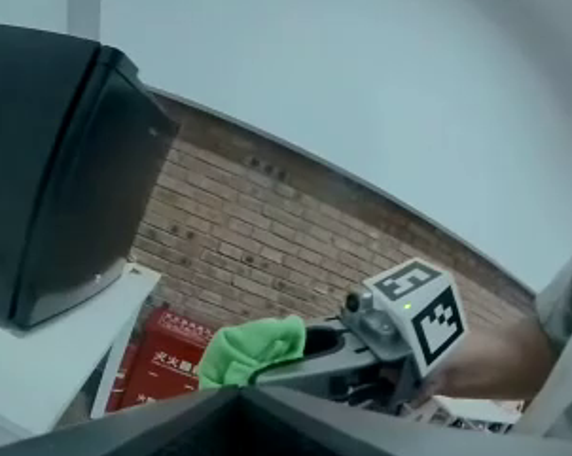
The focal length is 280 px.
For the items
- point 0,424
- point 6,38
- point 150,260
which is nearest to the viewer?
point 0,424

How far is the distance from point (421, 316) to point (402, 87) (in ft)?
4.228

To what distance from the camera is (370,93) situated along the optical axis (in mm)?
1177

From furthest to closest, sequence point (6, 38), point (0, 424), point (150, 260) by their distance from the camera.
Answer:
point (150, 260), point (6, 38), point (0, 424)

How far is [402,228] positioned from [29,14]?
1763mm

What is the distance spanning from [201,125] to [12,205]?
0.911m

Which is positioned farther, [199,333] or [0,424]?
[199,333]

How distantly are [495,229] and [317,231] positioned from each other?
104.9 centimetres

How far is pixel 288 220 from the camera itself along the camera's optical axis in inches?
50.17

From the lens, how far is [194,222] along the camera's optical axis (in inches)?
46.01

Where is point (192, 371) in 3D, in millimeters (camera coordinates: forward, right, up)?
(1071, -382, -613)

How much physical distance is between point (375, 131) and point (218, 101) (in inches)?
26.37

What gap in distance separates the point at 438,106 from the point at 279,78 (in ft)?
2.563

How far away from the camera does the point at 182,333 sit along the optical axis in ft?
3.541

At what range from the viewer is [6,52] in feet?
0.915

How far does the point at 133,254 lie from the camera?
1.118 m

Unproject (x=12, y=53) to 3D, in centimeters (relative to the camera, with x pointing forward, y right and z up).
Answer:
(28.2, -41.1, 28.6)

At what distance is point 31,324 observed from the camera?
0.337 meters

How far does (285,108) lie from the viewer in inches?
43.05

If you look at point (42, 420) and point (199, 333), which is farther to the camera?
point (199, 333)

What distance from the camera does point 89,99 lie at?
1.054ft

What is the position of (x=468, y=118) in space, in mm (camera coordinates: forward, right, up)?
(1334, 945, 558)

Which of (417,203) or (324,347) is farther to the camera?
(417,203)
